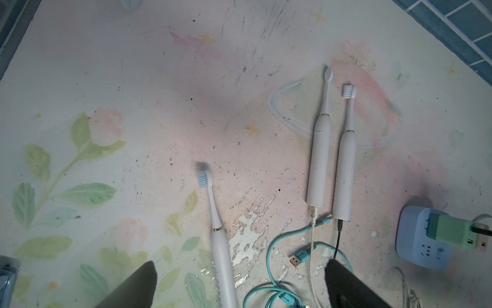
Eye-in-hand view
If this photo were flipped left-to-right, would the paired toothbrushes located at <319, 160> be to the right or left of the lone toothbrush located at <219, 240>?
Answer:
left
Which side of the lone toothbrush located at <219, 240> is the paired toothbrushes located at <319, 160> on, right or left?
Answer:
right
